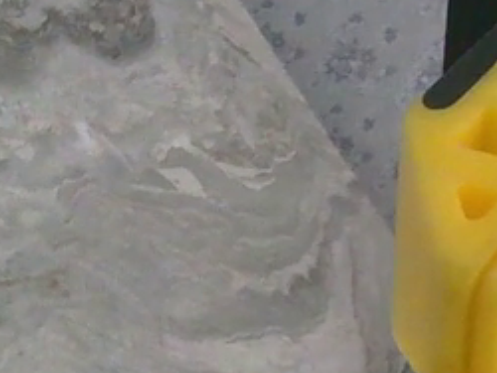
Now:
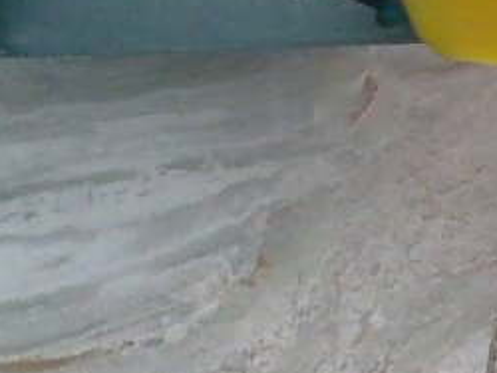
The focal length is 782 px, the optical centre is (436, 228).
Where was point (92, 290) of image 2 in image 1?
out of view
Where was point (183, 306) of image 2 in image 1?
out of view
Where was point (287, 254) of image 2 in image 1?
out of view
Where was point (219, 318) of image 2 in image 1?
out of view
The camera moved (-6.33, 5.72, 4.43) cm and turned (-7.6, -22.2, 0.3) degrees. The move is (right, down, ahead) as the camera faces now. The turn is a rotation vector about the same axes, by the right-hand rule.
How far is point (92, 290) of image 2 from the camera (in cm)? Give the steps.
In image 1: out of view, so can't triangulate
Estimated depth ≈ 17.5 cm
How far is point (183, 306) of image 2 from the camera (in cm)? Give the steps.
In image 1: out of view, so can't triangulate
Estimated depth ≈ 18.9 cm
